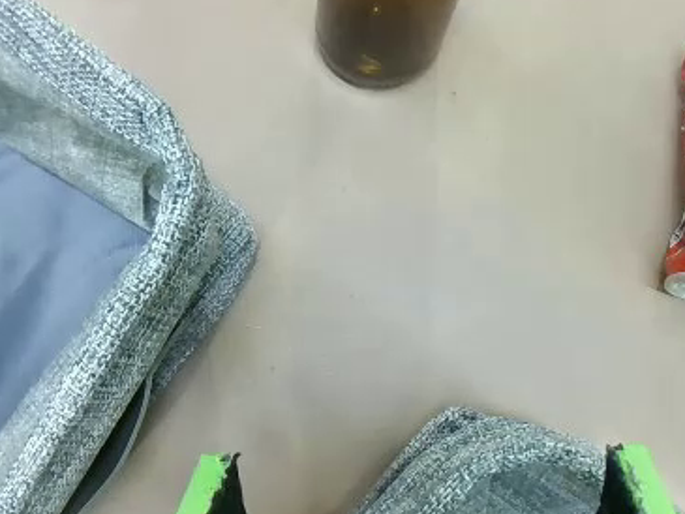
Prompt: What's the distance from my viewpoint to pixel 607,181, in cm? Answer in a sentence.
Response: Seen from the camera, pixel 607,181 lies at a depth of 28.0 centimeters.

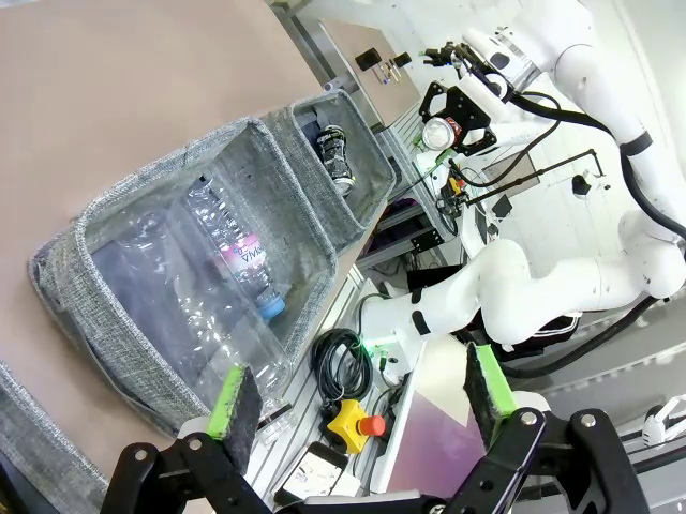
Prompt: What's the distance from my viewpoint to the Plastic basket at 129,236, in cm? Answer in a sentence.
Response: Seen from the camera, the Plastic basket at 129,236 lies at a depth of 34.4 centimeters.

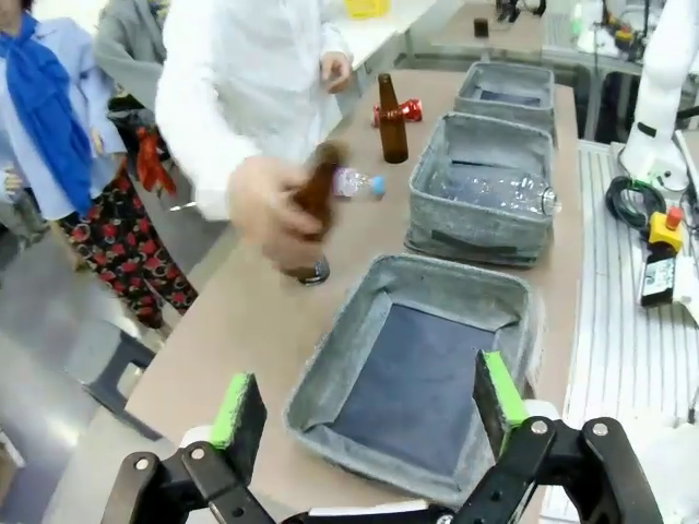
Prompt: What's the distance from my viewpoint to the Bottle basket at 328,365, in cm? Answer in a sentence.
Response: Seen from the camera, the Bottle basket at 328,365 lies at a depth of 48.0 centimeters.

